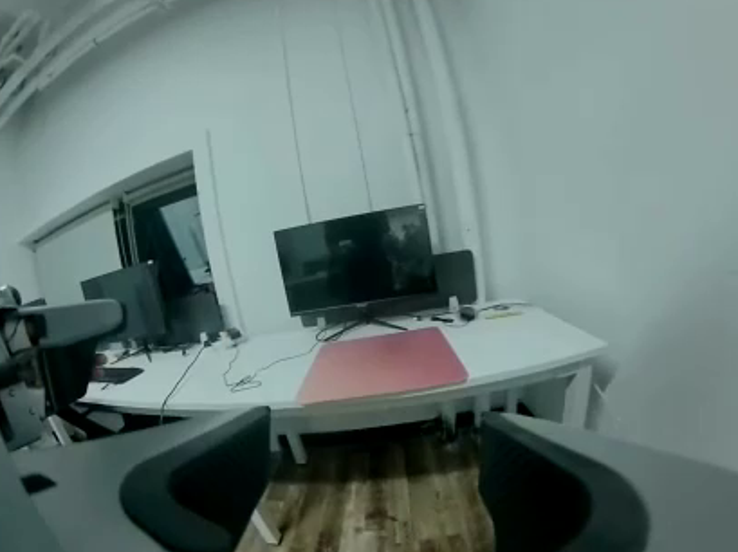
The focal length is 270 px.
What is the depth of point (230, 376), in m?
0.854
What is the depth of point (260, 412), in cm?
8.0
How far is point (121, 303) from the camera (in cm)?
110.2
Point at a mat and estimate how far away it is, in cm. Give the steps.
Location: (387, 365)
Opposite edges: (307, 374), (456, 355)
Size in the image = √((456 − 307)² + (374 − 355)²) = 150 px
Real size ≈ 44.9 cm
Depth = focal length × real size ÷ size in the image = 270 × 44.9 ÷ 150 = 80.8 cm
